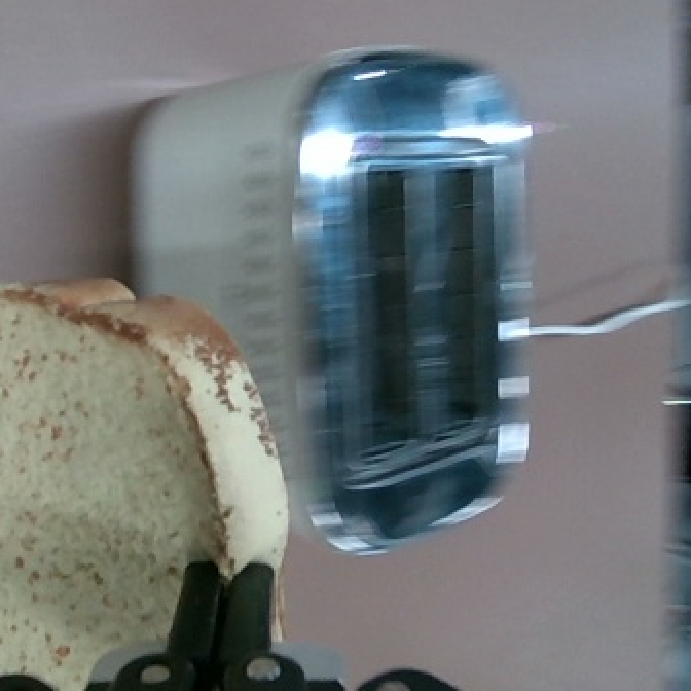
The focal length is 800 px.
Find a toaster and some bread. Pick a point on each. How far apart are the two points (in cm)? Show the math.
Toaster: at (332, 200), depth ≈ 35.8 cm
Bread: at (73, 434), depth ≈ 16.6 cm
Difference across the image ≈ 10.1 cm
Depth difference = 35.8 − 16.6 = 19.2 cm
Total distance = √(difference across the image² + depth difference²) = √(10.1² + 19.2²) = 21.7 cm
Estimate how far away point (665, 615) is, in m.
0.957
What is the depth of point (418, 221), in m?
0.396
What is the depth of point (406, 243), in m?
0.393
